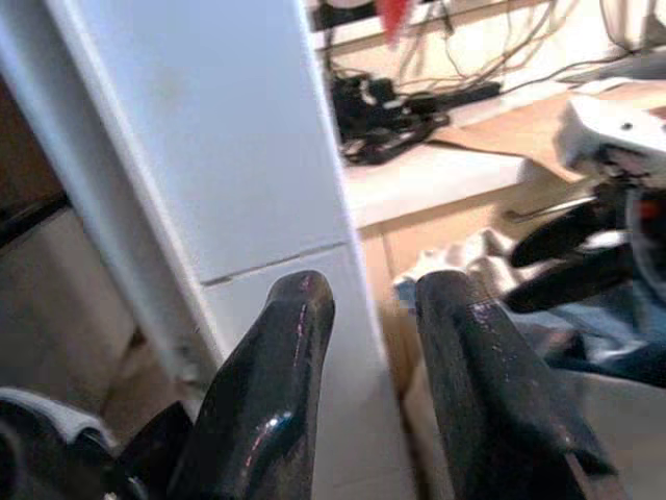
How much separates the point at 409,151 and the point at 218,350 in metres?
0.478

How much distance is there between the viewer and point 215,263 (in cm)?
33.0

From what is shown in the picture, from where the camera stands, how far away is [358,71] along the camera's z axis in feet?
3.005

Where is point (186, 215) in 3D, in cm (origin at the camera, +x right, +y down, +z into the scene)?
(-10.9, -2.5, 30.8)

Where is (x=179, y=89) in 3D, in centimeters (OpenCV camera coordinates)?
(-10.2, -10.5, 27.4)

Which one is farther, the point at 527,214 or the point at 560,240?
the point at 527,214

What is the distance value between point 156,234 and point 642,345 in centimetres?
37.1

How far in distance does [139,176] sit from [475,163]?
45.5cm

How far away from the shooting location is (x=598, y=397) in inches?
12.22

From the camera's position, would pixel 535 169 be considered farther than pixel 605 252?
Yes

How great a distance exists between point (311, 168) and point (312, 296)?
0.786 ft

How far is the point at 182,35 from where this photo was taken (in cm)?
26.2

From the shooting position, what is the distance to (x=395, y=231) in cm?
61.2

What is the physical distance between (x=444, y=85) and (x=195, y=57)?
783 mm

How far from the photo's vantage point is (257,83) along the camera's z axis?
11.17 inches

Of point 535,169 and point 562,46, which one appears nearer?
point 535,169

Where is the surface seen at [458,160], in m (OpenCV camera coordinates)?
(0.177, -0.129, 0.613)

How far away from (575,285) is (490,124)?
20.11 inches

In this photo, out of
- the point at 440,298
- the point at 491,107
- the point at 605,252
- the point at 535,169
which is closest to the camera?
the point at 440,298

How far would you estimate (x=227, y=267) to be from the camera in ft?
1.097

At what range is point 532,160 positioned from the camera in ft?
1.879

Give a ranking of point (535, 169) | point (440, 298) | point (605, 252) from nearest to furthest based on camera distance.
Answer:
point (440, 298) < point (605, 252) < point (535, 169)

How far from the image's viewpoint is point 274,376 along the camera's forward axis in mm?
64
